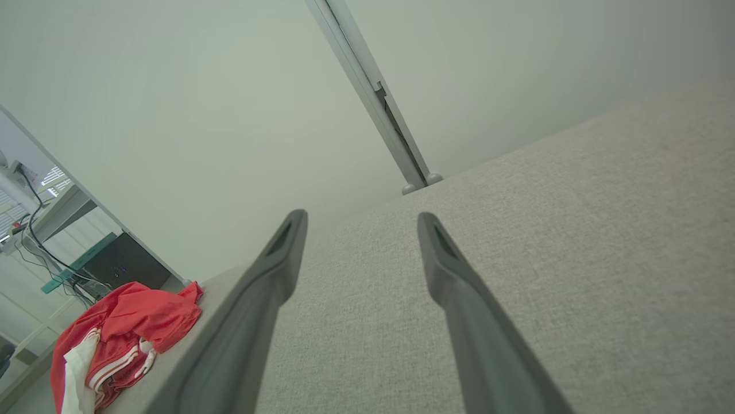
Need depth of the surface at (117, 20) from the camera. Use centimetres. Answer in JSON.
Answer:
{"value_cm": 61.9}
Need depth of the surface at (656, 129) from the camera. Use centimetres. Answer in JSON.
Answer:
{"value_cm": 26.8}
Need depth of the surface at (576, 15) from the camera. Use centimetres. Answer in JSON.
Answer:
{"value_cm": 49.5}
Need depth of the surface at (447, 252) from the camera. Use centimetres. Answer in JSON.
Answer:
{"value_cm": 8.4}
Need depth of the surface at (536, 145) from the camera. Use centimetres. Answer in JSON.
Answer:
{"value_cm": 37.4}
